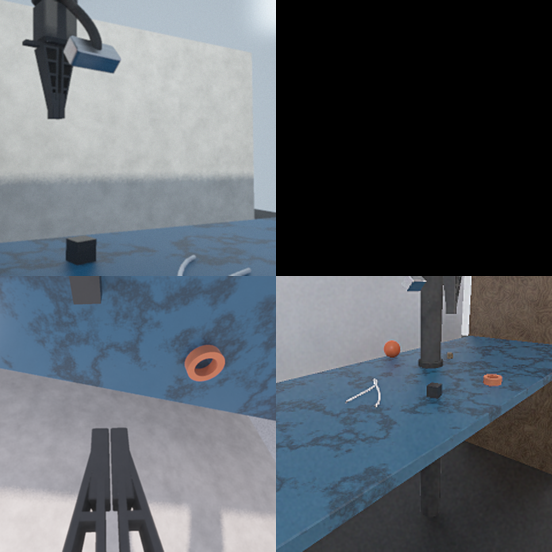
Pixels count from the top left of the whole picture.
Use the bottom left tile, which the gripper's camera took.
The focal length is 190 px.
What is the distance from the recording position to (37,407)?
2.174 ft

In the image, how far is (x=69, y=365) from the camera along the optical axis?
0.290 m

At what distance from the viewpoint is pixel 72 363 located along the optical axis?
286 mm

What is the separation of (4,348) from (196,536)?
26.49 inches

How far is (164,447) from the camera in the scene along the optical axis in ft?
2.483

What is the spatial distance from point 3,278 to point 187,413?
0.847 meters

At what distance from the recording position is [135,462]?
66.7 cm

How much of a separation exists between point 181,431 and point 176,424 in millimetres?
38

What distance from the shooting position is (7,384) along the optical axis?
68.1 centimetres

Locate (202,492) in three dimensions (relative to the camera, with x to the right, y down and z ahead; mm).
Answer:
(216, 271, 686)

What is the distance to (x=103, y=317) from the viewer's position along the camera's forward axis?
0.241m

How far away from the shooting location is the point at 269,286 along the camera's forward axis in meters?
0.240

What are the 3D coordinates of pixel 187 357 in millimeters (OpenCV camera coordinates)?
(72, -86, 298)

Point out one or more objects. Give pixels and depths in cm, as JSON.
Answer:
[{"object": "cube", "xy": [86, 289], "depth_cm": 18.9}]
